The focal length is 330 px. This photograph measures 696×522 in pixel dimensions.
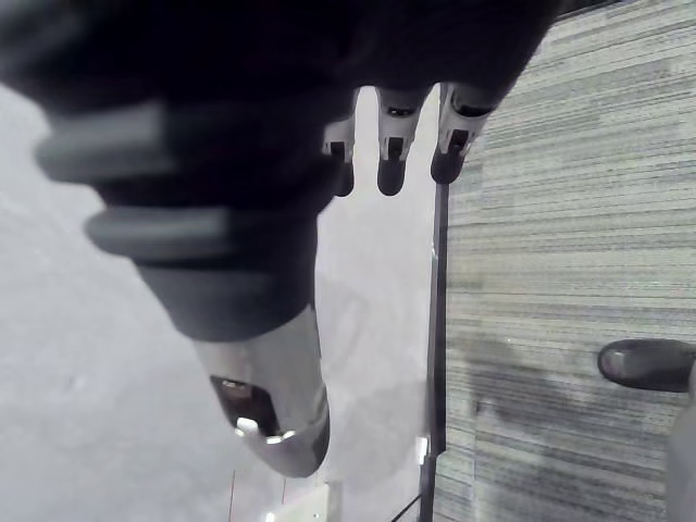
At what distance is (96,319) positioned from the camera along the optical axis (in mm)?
188

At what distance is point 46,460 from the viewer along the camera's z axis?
0.164m

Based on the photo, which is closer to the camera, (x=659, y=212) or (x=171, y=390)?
(x=171, y=390)

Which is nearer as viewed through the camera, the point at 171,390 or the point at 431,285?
the point at 171,390

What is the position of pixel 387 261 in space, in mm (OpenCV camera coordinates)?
(78, -19, 527)

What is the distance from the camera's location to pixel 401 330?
56.1 centimetres

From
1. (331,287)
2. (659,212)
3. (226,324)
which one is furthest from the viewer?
(659,212)

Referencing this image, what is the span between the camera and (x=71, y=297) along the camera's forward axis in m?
0.179

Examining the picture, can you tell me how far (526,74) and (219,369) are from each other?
0.862 metres

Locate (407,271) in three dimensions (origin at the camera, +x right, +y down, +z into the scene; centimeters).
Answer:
(12.4, -0.3, 59.7)

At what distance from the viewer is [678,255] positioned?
493mm

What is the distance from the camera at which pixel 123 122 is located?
1.66 inches

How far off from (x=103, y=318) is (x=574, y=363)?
25.54 inches

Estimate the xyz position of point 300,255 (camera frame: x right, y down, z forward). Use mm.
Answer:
(-8, -4, 69)

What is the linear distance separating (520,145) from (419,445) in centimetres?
62.2

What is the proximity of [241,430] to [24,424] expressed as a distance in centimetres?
14.4

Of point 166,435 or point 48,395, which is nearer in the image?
point 48,395

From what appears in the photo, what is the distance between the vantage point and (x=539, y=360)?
0.574 meters

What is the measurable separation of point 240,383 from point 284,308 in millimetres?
24

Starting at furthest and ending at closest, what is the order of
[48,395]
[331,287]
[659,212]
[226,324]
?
[659,212]
[331,287]
[48,395]
[226,324]

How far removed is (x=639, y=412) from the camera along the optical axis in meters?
0.481

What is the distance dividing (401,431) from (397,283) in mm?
243

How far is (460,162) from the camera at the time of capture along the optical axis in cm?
15.3
